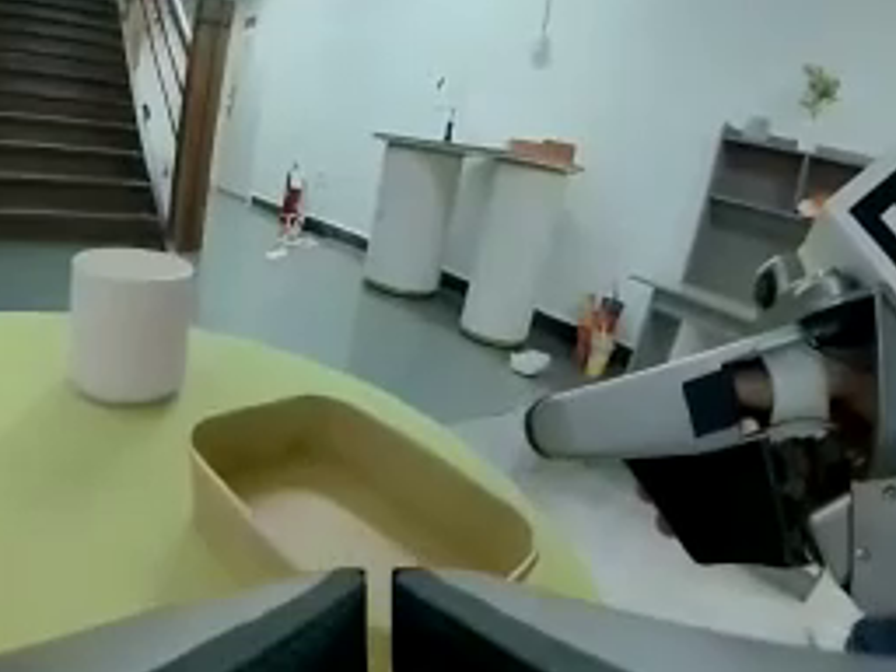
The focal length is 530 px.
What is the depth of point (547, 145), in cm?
192.9
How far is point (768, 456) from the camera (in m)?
0.18
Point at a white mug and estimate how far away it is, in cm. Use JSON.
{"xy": [131, 327], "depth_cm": 32.4}
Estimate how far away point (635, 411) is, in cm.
17.1
